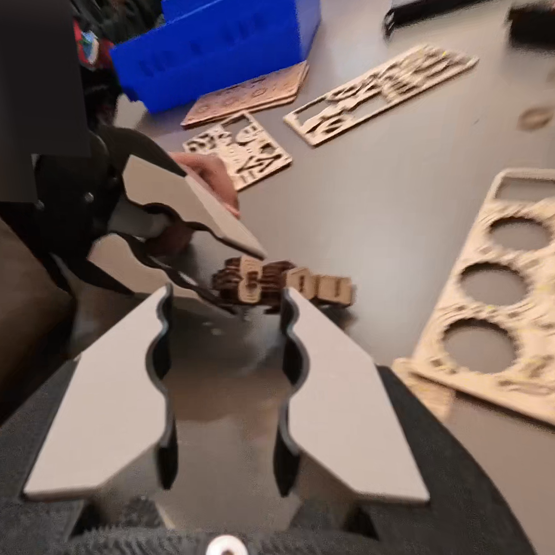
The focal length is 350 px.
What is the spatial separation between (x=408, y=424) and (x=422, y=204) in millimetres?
228

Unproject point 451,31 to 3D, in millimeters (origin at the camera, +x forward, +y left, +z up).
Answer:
(449, -183, 263)

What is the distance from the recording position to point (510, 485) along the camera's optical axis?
0.488 feet

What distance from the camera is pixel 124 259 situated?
0.669ft

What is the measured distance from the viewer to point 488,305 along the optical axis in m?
0.208

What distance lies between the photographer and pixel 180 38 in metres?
0.503

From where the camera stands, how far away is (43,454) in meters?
0.058

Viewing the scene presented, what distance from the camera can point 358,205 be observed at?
0.295 meters

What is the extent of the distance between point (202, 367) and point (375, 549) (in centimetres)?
18.8

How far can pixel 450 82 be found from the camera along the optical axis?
37.8 cm

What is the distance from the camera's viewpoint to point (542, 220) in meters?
0.236

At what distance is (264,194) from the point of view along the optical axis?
1.130 feet

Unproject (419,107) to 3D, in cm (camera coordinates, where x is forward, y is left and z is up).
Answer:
(36.6, -12.5, 15.2)

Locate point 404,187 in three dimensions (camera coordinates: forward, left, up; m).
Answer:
(0.295, -0.094, 0.066)

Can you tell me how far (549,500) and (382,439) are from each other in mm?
123
